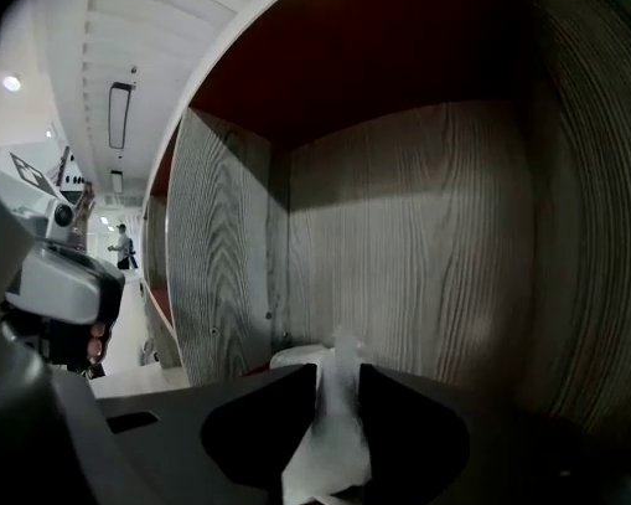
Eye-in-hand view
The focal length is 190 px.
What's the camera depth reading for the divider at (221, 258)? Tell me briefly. Estimated at 17.4 centimeters.
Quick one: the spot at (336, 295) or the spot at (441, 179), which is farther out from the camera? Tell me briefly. Probably the spot at (336, 295).
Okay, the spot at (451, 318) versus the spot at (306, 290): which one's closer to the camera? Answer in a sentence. The spot at (451, 318) is closer to the camera.
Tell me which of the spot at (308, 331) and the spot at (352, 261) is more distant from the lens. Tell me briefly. The spot at (308, 331), I'd say.
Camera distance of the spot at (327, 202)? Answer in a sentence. Its depth is about 19.7 centimeters.
